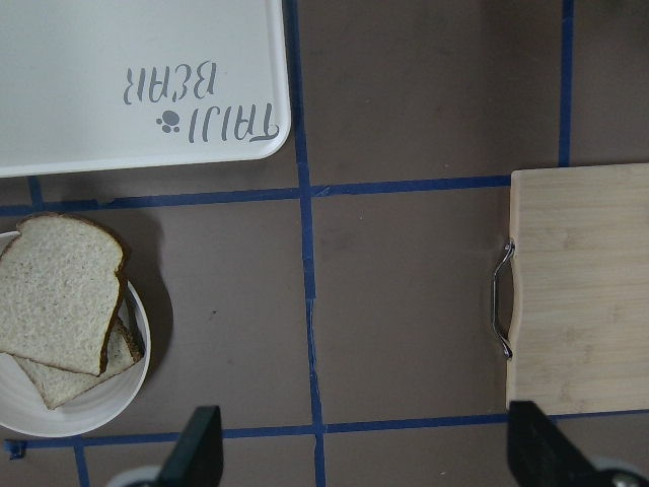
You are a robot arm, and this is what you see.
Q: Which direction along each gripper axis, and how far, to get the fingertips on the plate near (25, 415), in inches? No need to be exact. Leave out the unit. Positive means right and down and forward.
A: (-12, 5, 11)
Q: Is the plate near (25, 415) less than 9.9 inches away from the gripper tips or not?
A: No
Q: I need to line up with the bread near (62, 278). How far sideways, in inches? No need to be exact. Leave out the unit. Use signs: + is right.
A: -9
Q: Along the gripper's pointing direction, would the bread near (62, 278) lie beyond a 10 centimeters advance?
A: Yes
